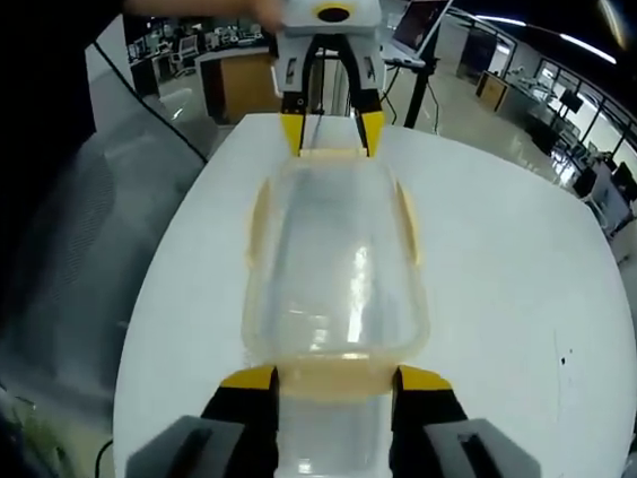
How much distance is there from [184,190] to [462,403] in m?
0.475

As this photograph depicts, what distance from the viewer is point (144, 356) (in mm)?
182

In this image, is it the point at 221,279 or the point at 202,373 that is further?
the point at 221,279

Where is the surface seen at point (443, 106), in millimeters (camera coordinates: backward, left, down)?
(-2634, -1705, -1898)

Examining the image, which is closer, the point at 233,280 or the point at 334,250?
the point at 334,250

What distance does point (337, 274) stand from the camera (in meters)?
0.202

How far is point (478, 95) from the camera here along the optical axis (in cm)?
355.4

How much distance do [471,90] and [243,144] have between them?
227.24 inches

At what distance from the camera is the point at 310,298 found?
0.190 metres

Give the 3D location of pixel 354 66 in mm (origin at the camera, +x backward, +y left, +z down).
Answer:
(-170, -29, -156)

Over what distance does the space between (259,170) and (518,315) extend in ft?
1.424

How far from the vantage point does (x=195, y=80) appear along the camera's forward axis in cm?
296.8

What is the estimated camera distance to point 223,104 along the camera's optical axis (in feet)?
5.866

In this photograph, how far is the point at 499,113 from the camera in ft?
9.704

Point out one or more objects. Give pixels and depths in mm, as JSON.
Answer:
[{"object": "end latch", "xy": [334, 377], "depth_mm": 104}, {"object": "stand", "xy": [420, 85], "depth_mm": 579}]

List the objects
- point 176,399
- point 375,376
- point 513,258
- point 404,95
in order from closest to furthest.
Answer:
1. point 375,376
2. point 176,399
3. point 513,258
4. point 404,95

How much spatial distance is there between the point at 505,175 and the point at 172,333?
2.201 feet

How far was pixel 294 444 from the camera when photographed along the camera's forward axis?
0.149 m
